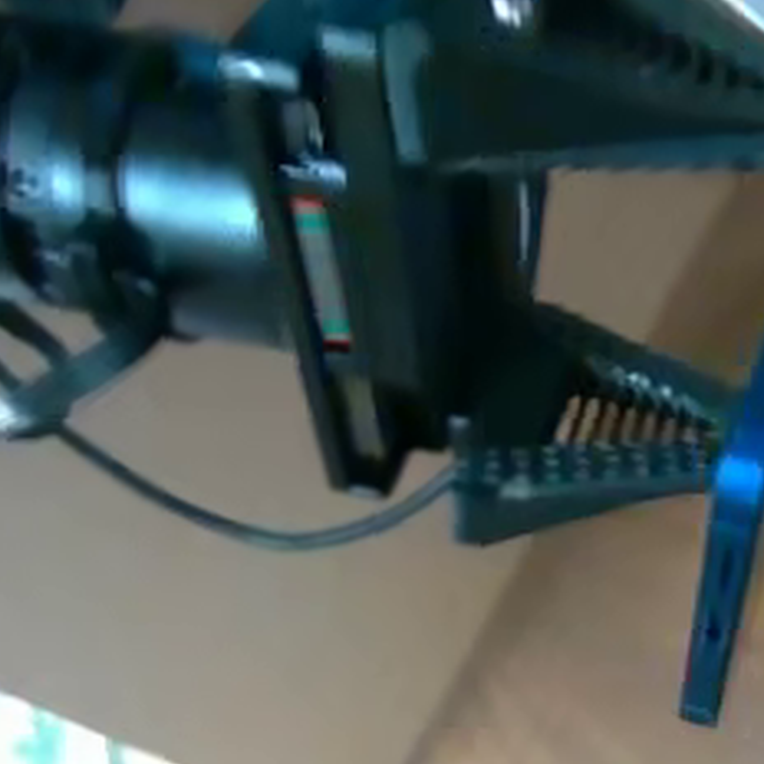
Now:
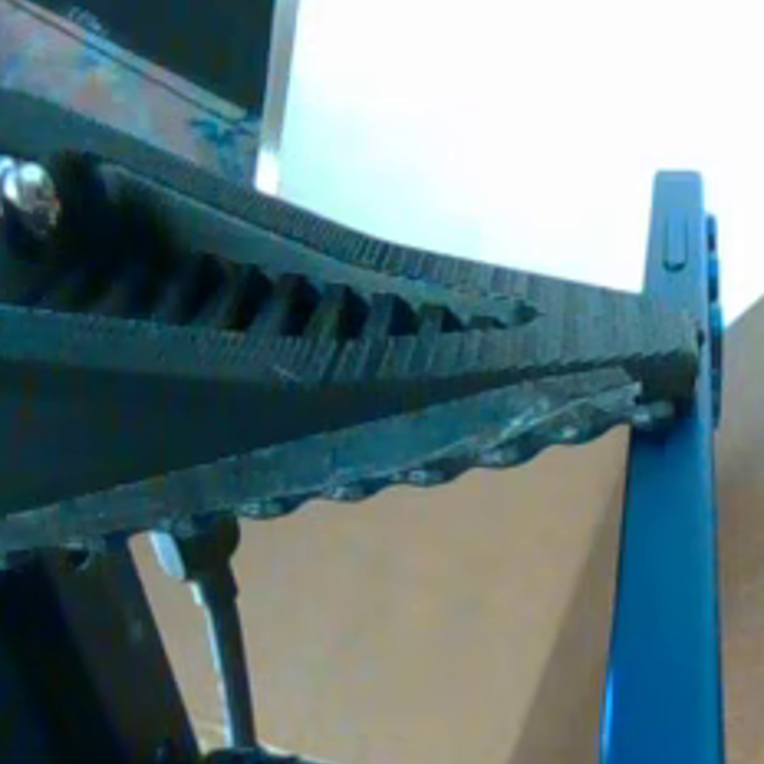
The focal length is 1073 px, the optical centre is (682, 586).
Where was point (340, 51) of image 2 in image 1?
out of view
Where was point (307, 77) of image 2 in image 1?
out of view
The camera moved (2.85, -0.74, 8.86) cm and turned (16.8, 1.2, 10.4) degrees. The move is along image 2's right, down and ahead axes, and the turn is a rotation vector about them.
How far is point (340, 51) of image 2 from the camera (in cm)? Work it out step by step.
In image 1: out of view, so can't triangulate
Depth by eye ≈ 70.1 cm
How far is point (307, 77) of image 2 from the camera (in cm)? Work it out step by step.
In image 1: out of view, so can't triangulate
Depth by eye ≈ 73.7 cm
